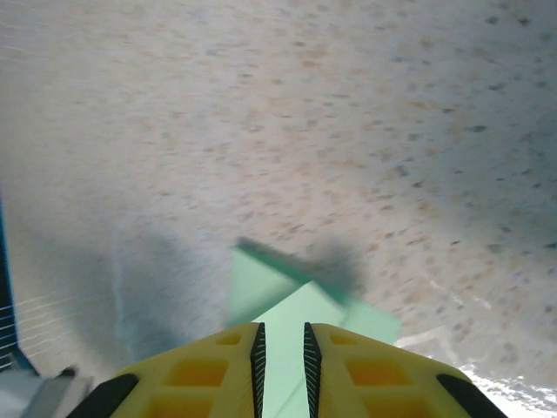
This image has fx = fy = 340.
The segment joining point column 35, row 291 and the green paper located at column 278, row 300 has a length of 45.8 cm.
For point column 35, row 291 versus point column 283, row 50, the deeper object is point column 35, row 291.
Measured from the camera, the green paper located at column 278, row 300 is 17.3 cm away.
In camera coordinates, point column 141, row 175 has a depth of 24.5 cm.
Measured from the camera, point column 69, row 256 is 36.4 cm away.
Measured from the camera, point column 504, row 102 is 10.4 cm away.
